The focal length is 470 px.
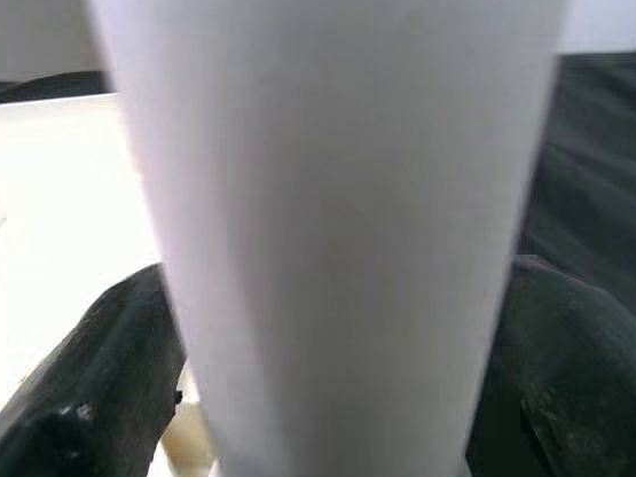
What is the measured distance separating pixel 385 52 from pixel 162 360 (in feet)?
0.176

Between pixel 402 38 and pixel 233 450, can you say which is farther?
pixel 233 450

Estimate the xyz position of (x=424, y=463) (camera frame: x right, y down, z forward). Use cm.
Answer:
(1.5, 3.1, 6.4)

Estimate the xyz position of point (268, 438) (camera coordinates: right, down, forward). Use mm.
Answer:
(-7, 26, 61)

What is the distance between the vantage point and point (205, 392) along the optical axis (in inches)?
2.59

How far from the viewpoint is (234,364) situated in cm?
5.9

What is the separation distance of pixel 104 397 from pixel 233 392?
0.016m

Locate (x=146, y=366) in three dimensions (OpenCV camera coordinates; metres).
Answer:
(-0.025, 0.018, 0.066)

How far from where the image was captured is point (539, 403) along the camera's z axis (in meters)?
0.067

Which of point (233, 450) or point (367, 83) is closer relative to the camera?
point (367, 83)

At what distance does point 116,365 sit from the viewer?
6.2 cm

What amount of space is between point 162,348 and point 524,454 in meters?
0.056

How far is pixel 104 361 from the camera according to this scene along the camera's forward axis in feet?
0.202

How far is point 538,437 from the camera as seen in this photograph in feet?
0.221

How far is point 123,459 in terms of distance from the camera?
0.061m

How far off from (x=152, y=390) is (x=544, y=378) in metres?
0.056

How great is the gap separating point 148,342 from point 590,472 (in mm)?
62

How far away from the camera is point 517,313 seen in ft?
0.234

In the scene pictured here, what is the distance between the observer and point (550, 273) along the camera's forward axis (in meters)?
0.073
